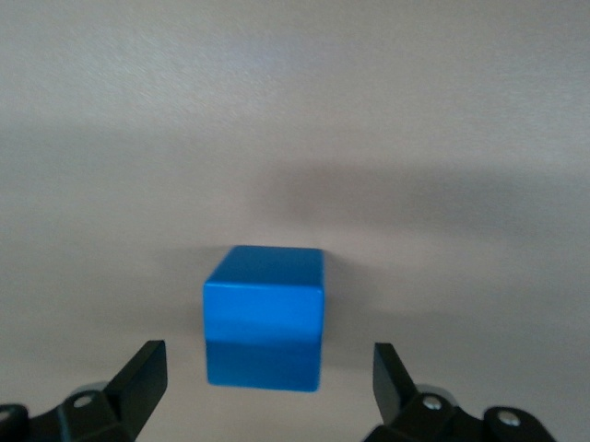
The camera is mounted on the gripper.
### Up or down, going by the wrist camera, to point the end effector at the blue block near x=263, y=295?
(1) down
(2) up
2

### Side offset from my fingertips to the blue block near x=263, y=295? Answer in inches.
Left: 0.1 inches

